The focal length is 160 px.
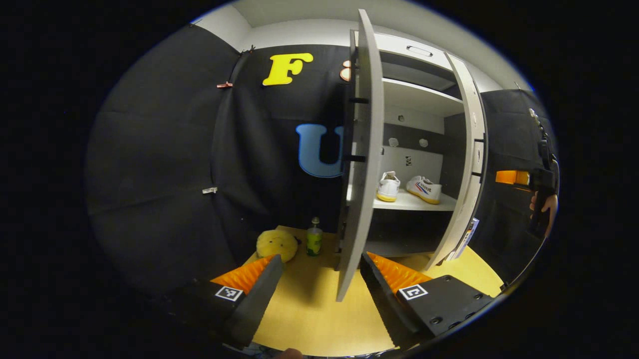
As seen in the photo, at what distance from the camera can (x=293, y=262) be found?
1.739ft

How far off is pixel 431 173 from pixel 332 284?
70.7cm

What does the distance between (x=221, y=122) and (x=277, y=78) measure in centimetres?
43.0

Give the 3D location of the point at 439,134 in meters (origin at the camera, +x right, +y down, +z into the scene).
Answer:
(0.612, -0.264, 0.602)

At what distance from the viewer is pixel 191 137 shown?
22.08 inches

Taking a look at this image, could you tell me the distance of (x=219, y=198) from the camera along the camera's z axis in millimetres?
789

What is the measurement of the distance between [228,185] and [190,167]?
0.267 meters

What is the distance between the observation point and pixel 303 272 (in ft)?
1.565

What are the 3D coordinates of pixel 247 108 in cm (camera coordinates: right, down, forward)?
(-39.3, -44.9, 73.8)

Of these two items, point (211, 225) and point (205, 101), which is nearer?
point (205, 101)

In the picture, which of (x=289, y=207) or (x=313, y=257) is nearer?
(x=313, y=257)

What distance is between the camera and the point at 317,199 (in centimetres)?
84.9

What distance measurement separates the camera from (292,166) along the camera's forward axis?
826mm

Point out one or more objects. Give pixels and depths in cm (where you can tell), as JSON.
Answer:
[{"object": "wooden tabletop", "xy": [309, 319]}, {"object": "small bottle", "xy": [314, 242], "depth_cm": 61.5}, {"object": "yellow plush toy", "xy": [275, 245], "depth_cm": 54.7}, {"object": "white shoe cabinet", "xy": [414, 99], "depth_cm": 48.3}]

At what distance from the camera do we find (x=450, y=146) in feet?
1.789

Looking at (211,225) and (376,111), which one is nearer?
(376,111)

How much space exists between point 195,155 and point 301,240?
73.7cm

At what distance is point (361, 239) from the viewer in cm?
20.6
